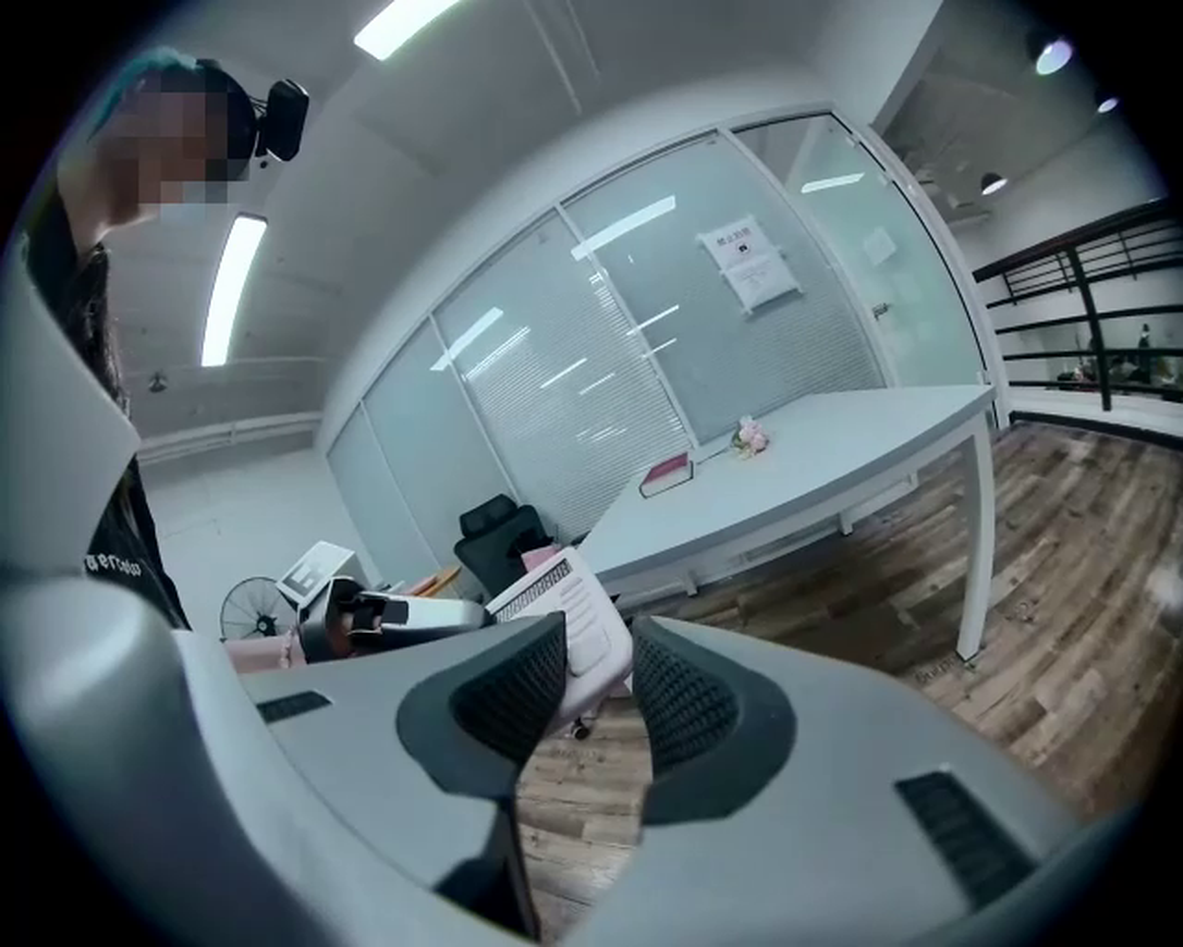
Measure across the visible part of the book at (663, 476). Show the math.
Physical size ≈ 19.6 cm
Edge pixels: (639, 489), (692, 462)
Size in the image = √((692 − 639)² + (489 − 462)²) = 59 px
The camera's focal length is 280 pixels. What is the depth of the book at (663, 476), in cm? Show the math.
Depth = focal length × physical size / size in the image = 280 × 19.6 / 59 = 93.0 cm
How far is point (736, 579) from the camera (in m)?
1.451
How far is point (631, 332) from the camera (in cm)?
140.3
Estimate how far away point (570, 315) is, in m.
1.467
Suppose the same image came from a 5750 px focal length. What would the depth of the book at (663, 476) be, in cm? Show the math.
Depth = focal length × physical size / size in the image = 5750 × 19.6 / 59 = 1910.2 cm
